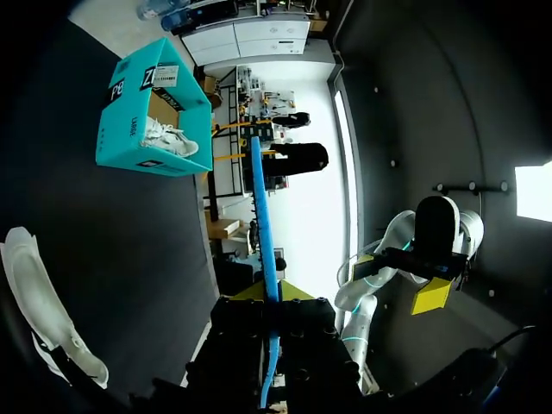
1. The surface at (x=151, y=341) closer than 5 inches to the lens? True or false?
False.
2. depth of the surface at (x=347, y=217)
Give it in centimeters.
The camera is 320.8 centimeters from the surface at (x=347, y=217).
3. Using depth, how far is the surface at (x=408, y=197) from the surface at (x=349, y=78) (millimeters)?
Roughly 2469 millimeters in a straight line.
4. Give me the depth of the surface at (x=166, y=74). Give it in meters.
The camera is 0.340 meters from the surface at (x=166, y=74).
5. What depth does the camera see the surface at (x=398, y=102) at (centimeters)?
That's 205.0 centimeters.
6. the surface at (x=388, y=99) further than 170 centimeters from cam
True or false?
True.
